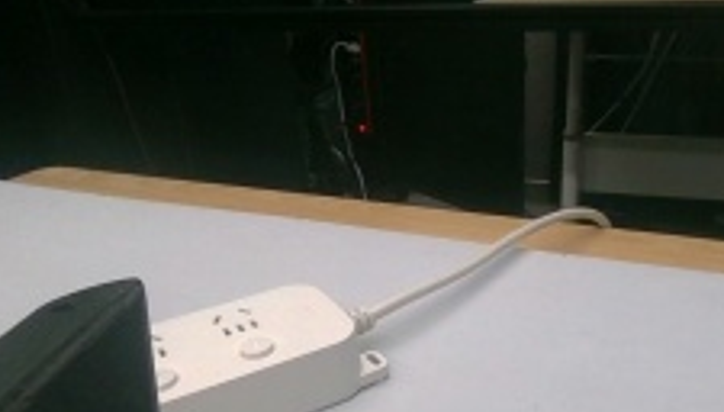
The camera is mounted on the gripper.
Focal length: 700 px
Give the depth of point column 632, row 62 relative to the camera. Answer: 206cm.
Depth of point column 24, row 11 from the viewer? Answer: Close to 155cm.
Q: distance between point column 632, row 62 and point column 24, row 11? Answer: They're about 160cm apart.
